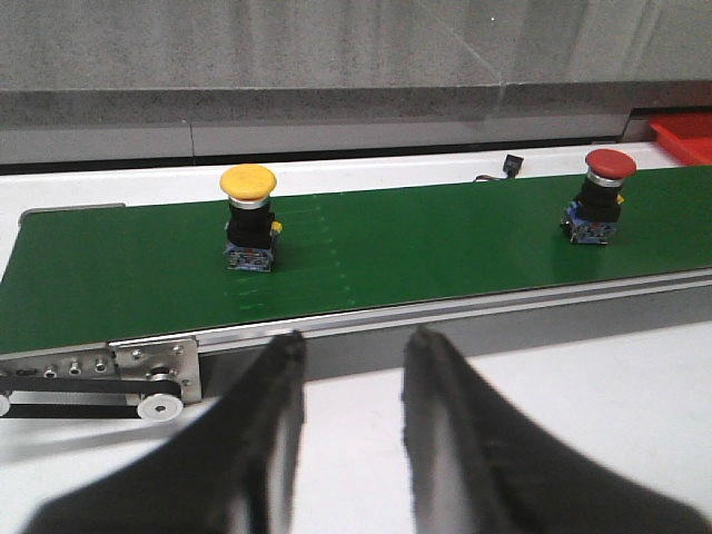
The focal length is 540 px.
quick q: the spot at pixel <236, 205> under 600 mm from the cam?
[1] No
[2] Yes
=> 2
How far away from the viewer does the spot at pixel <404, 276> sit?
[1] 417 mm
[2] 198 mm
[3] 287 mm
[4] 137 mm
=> 1
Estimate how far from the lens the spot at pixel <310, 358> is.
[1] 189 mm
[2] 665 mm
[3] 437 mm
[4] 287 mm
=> 3
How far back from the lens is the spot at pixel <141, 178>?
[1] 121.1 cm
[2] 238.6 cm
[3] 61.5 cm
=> 3
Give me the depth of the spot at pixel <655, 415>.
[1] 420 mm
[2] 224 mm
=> 1
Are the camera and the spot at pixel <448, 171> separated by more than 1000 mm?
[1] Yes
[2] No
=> 2
